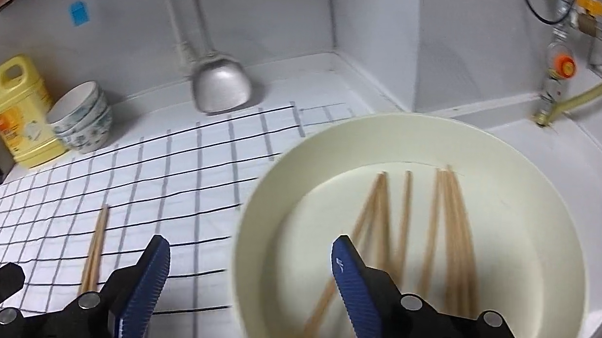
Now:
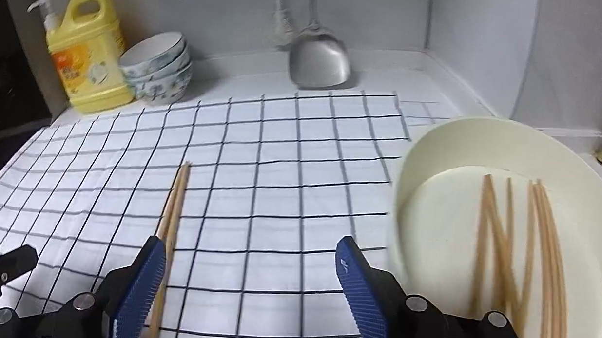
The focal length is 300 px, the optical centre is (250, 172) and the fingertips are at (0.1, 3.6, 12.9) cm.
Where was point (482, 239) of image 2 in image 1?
[368, 243]
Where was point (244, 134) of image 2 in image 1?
[153, 171]
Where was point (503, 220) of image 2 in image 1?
[397, 217]
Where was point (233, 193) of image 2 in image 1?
[142, 228]
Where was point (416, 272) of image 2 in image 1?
[287, 285]
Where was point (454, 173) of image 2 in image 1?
[343, 178]
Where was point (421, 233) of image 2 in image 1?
[297, 249]
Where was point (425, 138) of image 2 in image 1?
[295, 151]
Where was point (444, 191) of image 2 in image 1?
[329, 200]
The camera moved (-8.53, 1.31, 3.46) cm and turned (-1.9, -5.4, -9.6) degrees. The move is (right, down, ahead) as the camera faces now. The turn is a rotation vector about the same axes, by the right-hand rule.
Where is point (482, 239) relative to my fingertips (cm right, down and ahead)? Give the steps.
Match in image 1: (368, 243)
Lens distortion: too large to triangulate
Depth ≈ 19.4 cm
Right of the camera ≈ 19.8 cm
Down from the camera ≈ 5.7 cm
From the fingertips = (right, down, depth) - fingertips = (19.8, 5.7, 19.4) - (0.1, 3.6, 12.9) = (19.7, 2.1, 6.5) cm
If I closed now, would that point be between the fingertips? no
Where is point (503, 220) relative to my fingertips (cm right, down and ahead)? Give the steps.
Match in image 1: (397, 217)
Lens distortion: too large to triangulate
Depth ≈ 20.1 cm
Right of the camera ≈ 23.4 cm
Down from the camera ≈ 4.4 cm
From the fingertips = (right, down, depth) - fingertips = (23.4, 4.4, 20.1) - (0.1, 3.6, 12.9) = (23.3, 0.8, 7.2) cm
If I closed now, would that point be between the fingertips? no
